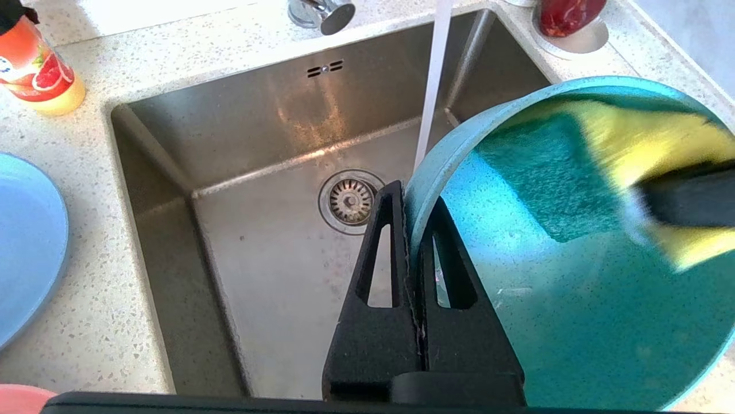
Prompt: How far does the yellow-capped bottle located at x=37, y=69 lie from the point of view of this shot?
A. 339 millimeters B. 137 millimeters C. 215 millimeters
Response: A. 339 millimeters

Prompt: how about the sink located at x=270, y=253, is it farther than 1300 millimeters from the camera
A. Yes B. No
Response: B. No

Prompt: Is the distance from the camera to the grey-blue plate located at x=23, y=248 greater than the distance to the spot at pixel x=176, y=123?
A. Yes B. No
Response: B. No

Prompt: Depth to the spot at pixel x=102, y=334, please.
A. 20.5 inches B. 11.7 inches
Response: B. 11.7 inches

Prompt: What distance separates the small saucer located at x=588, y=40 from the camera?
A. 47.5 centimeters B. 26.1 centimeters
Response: A. 47.5 centimeters

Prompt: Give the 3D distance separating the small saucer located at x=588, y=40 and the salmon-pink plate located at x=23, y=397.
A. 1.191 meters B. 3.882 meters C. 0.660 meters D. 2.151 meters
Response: C. 0.660 meters

